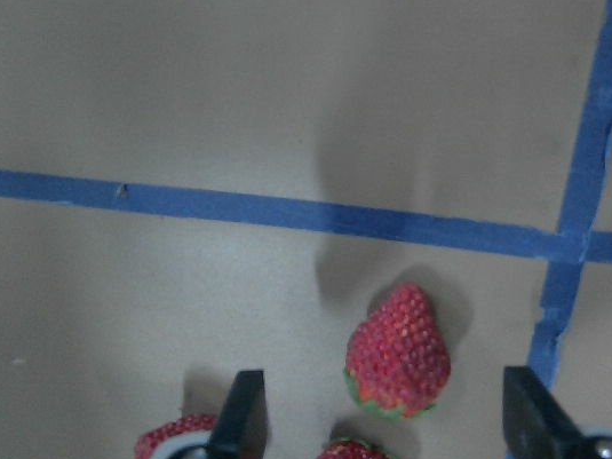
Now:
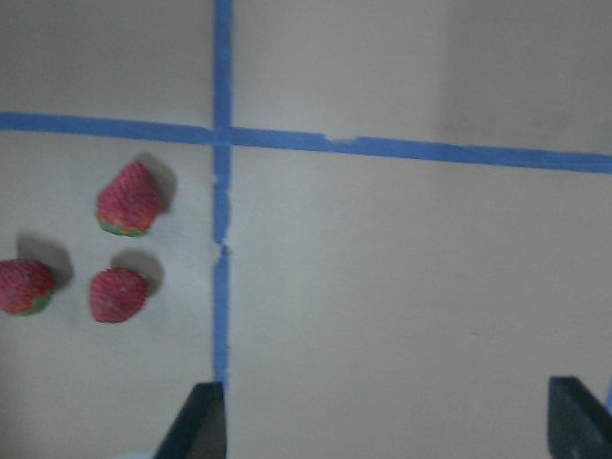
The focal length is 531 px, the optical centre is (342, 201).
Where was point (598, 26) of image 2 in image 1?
out of view
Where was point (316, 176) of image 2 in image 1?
out of view
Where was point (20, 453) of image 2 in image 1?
out of view
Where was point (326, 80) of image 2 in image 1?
out of view
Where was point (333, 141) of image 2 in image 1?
out of view
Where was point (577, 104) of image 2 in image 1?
out of view
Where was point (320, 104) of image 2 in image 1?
out of view
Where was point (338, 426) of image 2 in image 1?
out of view
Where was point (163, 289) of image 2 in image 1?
out of view
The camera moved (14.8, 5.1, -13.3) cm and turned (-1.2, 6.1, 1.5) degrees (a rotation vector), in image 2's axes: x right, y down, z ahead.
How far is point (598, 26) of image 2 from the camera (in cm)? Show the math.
Match in image 1: out of view, so can't triangulate
Depth ≈ 26.4 cm
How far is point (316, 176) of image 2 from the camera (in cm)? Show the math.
Match in image 1: out of view, so can't triangulate
Depth ≈ 29.9 cm
